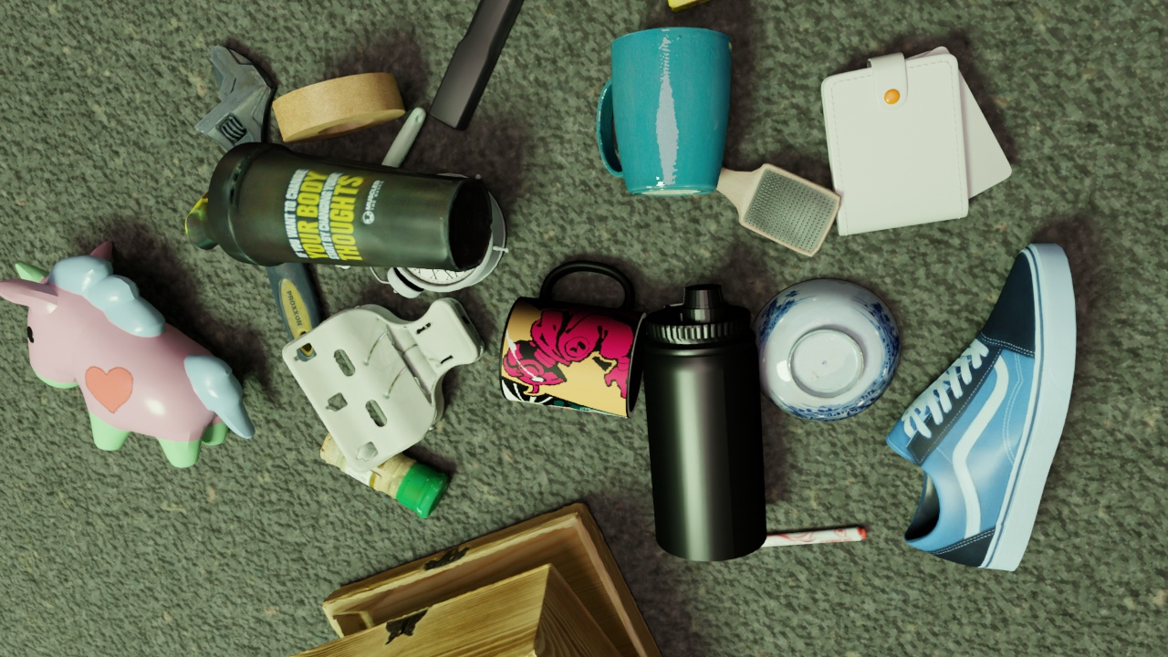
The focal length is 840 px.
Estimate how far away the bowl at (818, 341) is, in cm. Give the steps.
Opposite edges: (757, 346), (900, 346)
Real size across the view: about 10.6 cm
Size in pixels = 900 - 757 = 143 px
Depth = focal length * real size / size in pixels = 840 * 10.6 / 143 = 62.3 cm
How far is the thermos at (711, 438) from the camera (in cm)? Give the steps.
Opposite edges: (693, 285), (714, 560)
Real size across the view: about 20.9 cm
Size in pixels = sqrt((714 - 693)^2 + (560 - 285)^2) = 276 px
Depth = focal length * real size / size in pixels = 840 * 20.9 / 276 = 63.6 cm
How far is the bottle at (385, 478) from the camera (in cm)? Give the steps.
Opposite edges: (325, 436), (439, 502)
Real size across the view: about 11.5 cm
Size in pixels = sqrt((439 - 325)^2 + (502 - 436)^2) = 132 px
Depth = focal length * real size / size in pixels = 840 * 11.5 / 132 = 73.2 cm
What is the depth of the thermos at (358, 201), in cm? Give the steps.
Opposite edges: (198, 201), (487, 251)
Real size across the view: about 22.0 cm
Size in pixels = sqrt((487 - 198)^2 + (251 - 201)^2) = 293 px
Depth = focal length * real size / size in pixels = 840 * 22.0 / 293 = 63.1 cm
